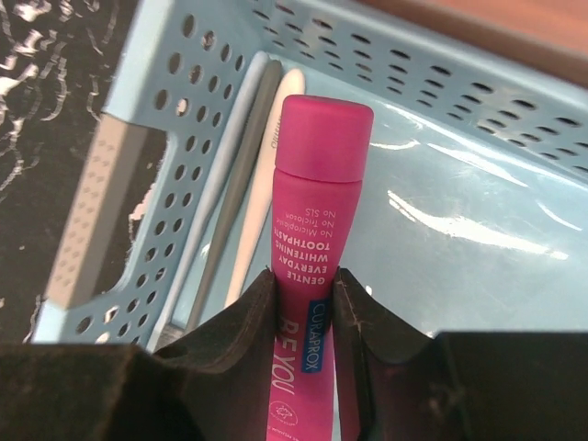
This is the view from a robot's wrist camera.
What is the depth value of pixel x=140, y=23?
5.6 in
What is the depth value of pixel x=372, y=32?
5.0 in
What is the depth value of pixel x=12, y=201?
10.4 in
What is the depth value of pixel x=498, y=203?
7.7 in
What is the depth value of pixel x=148, y=340?
9.5 in
